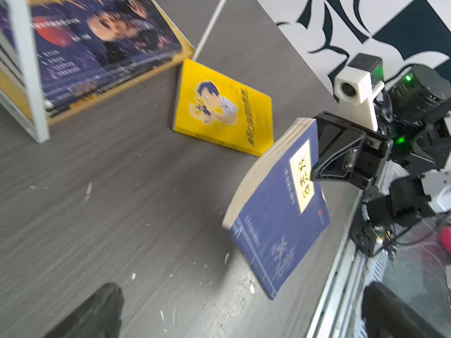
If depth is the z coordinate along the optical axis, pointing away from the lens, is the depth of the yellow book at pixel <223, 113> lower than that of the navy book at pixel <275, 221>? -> No.
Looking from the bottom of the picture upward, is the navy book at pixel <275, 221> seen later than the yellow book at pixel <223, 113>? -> No.
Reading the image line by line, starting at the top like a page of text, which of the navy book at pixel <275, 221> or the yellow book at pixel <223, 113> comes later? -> The navy book.
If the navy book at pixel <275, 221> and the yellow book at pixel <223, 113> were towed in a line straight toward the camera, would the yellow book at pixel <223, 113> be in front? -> No.
